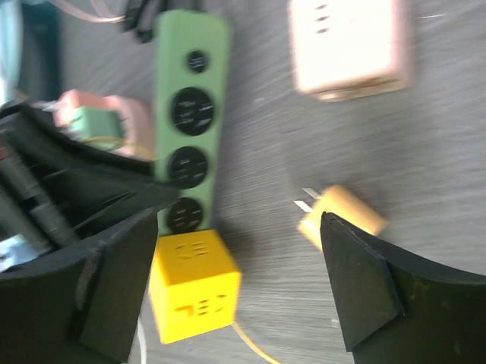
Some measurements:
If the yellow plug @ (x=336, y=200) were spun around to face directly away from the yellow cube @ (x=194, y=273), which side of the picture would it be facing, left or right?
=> Right.
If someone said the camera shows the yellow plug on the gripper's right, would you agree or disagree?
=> Agree.
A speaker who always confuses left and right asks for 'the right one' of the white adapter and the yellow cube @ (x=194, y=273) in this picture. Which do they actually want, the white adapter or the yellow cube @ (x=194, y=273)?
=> The yellow cube.
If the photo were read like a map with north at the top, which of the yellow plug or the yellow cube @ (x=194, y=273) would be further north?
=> The yellow plug.
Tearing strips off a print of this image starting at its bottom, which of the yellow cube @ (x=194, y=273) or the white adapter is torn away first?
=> The yellow cube.
